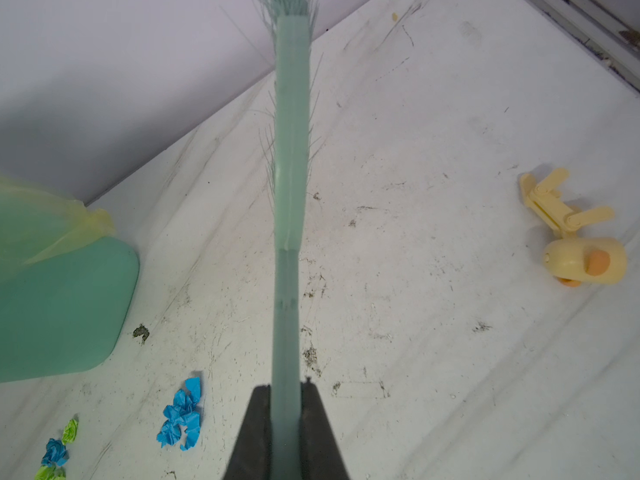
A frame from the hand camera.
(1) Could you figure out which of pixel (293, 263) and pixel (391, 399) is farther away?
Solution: Pixel (391, 399) is further.
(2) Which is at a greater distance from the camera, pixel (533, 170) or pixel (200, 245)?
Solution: I'd go with pixel (200, 245).
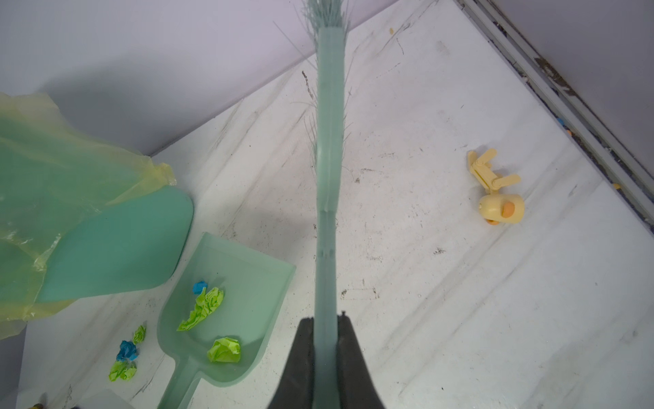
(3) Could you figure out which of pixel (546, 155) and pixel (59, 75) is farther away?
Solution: Pixel (59, 75) is further.
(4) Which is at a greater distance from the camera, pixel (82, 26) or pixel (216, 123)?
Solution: I'd go with pixel (216, 123).
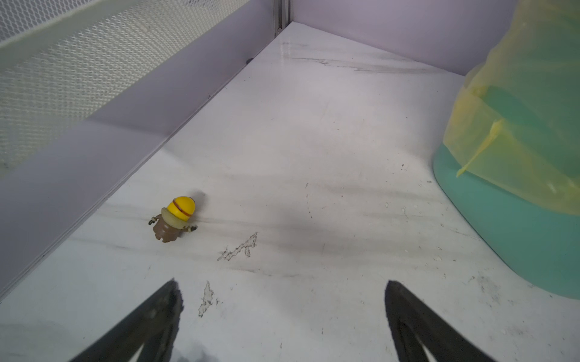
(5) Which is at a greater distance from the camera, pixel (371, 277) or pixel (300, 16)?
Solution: I'd go with pixel (300, 16).
